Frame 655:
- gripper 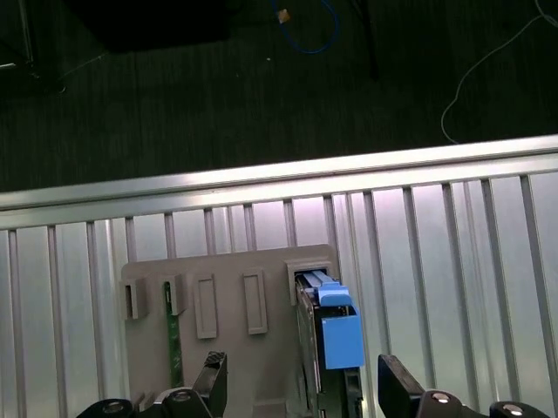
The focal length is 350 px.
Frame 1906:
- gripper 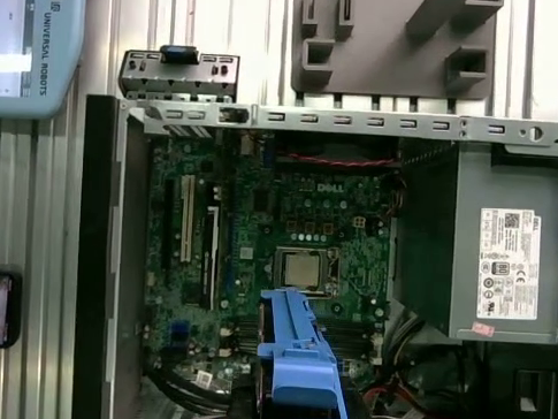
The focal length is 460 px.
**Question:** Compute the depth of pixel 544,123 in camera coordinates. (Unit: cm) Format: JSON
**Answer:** {"answer_cm": 30.7}

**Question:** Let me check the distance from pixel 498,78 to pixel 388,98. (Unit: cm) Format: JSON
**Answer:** {"answer_cm": 12.0}

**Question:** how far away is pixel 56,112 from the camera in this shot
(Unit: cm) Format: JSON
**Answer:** {"answer_cm": 43.8}

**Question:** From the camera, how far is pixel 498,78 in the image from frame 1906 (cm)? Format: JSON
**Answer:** {"answer_cm": 48.3}

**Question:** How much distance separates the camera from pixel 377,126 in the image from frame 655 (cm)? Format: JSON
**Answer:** {"answer_cm": 114.8}

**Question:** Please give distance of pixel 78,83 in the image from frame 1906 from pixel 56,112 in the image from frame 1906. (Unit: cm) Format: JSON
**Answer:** {"answer_cm": 5.1}

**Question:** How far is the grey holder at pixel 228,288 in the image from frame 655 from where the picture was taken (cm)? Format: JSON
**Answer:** {"answer_cm": 32.8}

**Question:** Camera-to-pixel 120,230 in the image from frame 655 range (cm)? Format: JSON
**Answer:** {"answer_cm": 33.9}

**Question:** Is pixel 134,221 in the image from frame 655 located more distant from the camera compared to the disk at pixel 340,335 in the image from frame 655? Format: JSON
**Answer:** {"answer": true}

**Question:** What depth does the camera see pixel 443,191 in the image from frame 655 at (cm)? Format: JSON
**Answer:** {"answer_cm": 34.5}

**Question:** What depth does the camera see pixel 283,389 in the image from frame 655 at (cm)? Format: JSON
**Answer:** {"answer_cm": 32.5}

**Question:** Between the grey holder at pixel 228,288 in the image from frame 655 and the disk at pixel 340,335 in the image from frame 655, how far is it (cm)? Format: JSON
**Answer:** {"answer_cm": 17.0}

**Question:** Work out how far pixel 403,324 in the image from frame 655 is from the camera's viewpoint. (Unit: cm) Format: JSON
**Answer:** {"answer_cm": 33.5}

